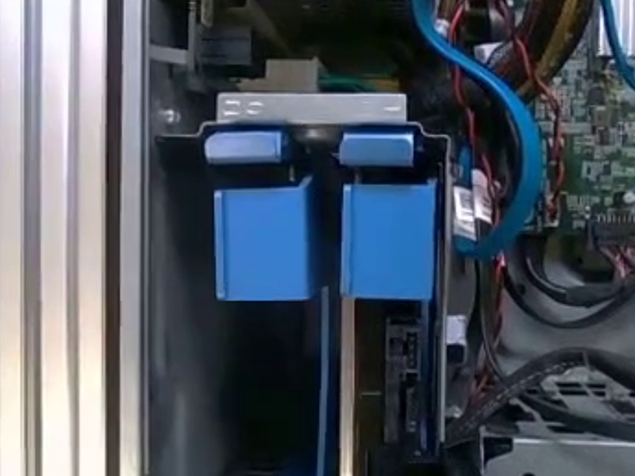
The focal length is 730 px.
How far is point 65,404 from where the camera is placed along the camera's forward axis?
0.343 meters

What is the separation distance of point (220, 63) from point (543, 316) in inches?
7.10

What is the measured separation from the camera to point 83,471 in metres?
0.342

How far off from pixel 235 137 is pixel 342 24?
0.135 meters

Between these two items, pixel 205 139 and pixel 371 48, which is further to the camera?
pixel 371 48

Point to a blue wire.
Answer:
(525, 137)

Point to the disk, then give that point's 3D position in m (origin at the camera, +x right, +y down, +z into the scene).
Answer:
[397,355], at (0.019, 0.028, 0.171)

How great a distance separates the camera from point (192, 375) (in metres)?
0.207

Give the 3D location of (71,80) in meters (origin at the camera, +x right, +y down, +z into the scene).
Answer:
(-0.113, -0.072, 0.342)

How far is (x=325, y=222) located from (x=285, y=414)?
0.151 meters

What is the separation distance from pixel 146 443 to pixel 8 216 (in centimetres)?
21.3

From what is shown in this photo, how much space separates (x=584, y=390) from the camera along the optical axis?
0.882 ft

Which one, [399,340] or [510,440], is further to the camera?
[510,440]

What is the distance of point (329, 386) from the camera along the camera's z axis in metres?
0.196

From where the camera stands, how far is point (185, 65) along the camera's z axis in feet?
0.601

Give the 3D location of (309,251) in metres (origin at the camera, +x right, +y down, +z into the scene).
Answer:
(-0.002, 0.003, 0.172)

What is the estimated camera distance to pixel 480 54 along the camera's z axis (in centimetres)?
25.4

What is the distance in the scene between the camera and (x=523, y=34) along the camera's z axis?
0.797 feet

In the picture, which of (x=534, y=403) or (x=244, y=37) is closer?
(x=244, y=37)
